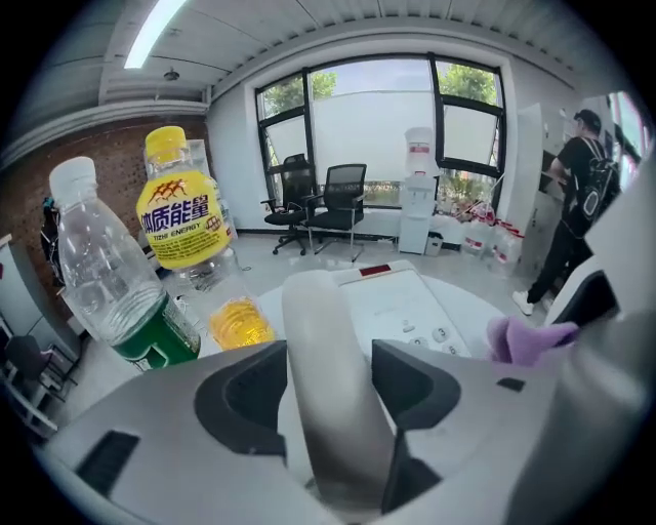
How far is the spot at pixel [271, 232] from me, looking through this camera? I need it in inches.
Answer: 103.0 inches.
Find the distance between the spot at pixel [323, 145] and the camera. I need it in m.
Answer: 1.903 metres.
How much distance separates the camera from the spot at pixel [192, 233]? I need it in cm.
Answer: 8.1 centimetres.
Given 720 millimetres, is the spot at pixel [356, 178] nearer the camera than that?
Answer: Nope.
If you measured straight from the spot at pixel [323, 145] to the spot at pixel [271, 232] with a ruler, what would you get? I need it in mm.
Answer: 1656 millimetres.
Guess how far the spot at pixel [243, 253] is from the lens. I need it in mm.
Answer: 2026 millimetres.
